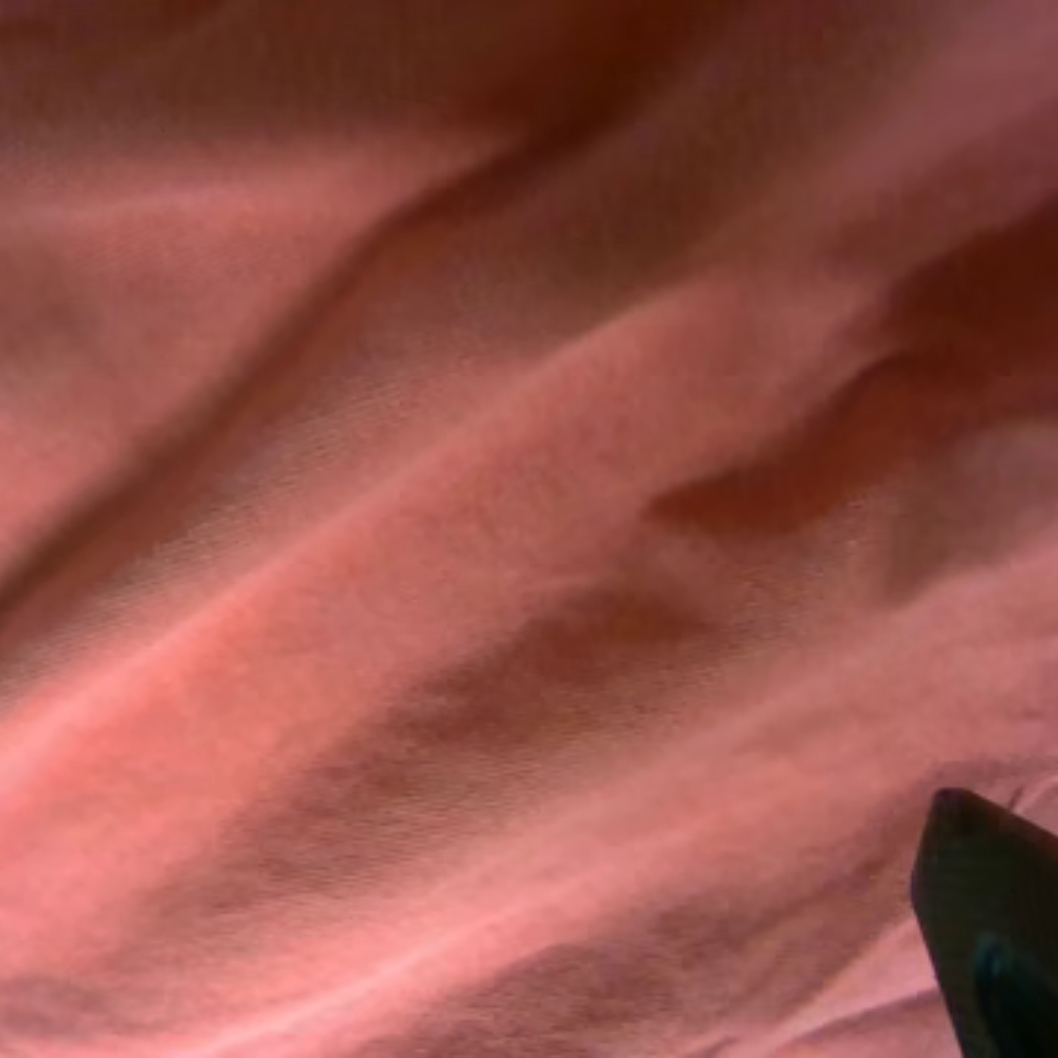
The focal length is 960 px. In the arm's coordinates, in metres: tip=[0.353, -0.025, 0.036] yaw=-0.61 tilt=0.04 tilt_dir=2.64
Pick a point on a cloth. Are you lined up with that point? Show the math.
Cloth: pixel (424, 456)
Spot straight below the gripper: (454, 627)
Gap right in the picture ~ -0.004 m
Gap up in the picture ~ 0.027 m
Picture right, in the arm's axes = (cos(yaw), sin(yaw)) = (cos(-0.61), sin(-0.61)) = (0.820, -0.573)
Picture up, in the arm's axes = (-sin(yaw), cos(yaw)) = (0.573, 0.820)
Move = gap right * picture right + gap up * picture up = -0.004 * (0.820, -0.573) + 0.027 * (0.573, 0.820) = (0.012, 0.024) m
Target = tip + move = (0.353, -0.025) + (0.012, 0.024) = (0.365, -0.001) m
Length of the move = sqrt(0.012**2 + 0.024**2) = 0.027 m
Lined up (within 0.02 m)? 0.027 >= 0.02, so no
